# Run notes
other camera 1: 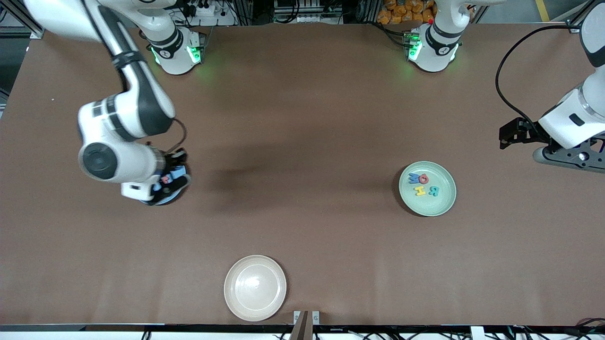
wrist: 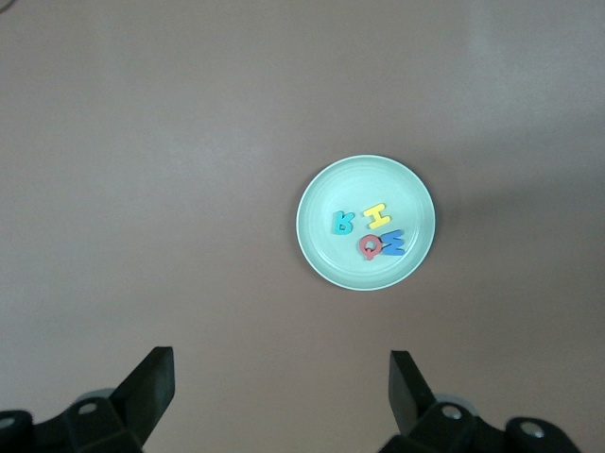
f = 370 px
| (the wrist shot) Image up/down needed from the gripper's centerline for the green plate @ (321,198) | up |
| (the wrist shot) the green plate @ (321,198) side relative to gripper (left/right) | right |
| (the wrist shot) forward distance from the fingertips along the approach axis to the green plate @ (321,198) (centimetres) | 39.4 |
